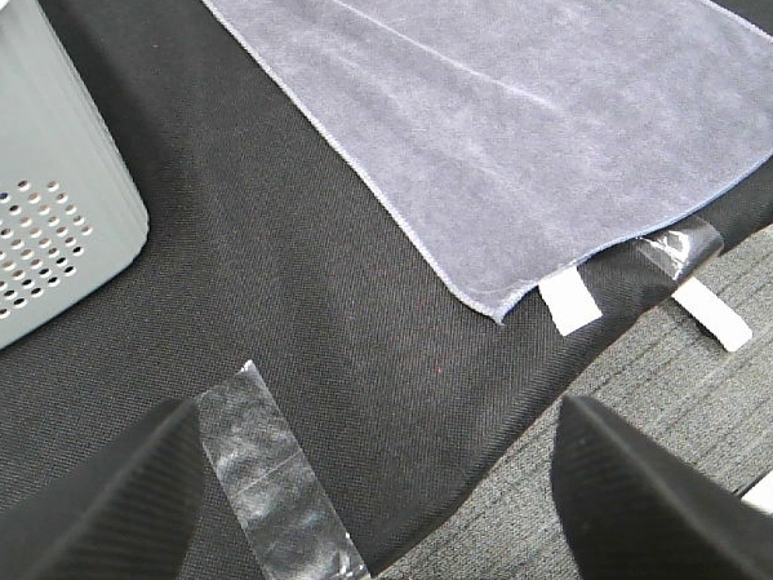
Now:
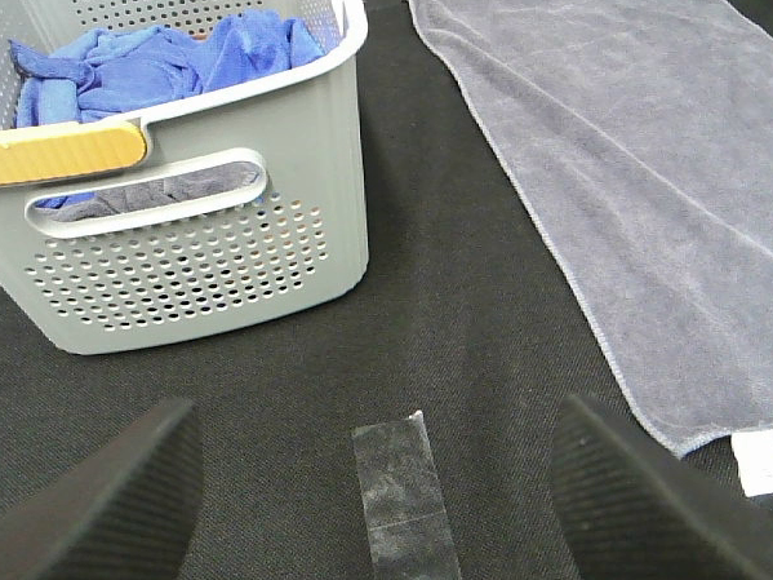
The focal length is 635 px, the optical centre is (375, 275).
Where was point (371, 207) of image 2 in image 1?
[134, 154]
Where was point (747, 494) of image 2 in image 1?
[563, 333]
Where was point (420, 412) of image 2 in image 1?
[250, 362]
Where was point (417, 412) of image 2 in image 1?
[247, 363]
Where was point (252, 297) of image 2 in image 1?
[19, 302]
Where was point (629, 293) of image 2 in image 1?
[421, 175]
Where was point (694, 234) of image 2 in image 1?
[467, 98]
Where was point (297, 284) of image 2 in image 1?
[69, 271]
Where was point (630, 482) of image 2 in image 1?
on the gripper
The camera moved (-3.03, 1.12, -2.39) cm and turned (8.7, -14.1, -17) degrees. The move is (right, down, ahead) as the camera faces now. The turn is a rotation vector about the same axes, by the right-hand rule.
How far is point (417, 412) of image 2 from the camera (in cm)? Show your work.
Same point in image 1: (247, 363)
Lens distortion: small
Without the rotation = (247, 363) rotated by (-8.7, 14.1, 17) degrees = (367, 441)
Parallax in x = 367 - 417 = -50 px
Pixels from centre = 367 - 375 = -8 px
Depth = (focal length * move right - pixels from centre * move ahead) / parallax = (635 * (-3.03) - (-8) * (-2.39)) / (-50) = (-1924.05 - 19.12) / (-50) = -1943.17 / (-50) = 38.9 cm
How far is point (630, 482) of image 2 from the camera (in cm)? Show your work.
Same point in image 1: it moves with the camera, so can't triangulate
Depth: about 9.0 cm
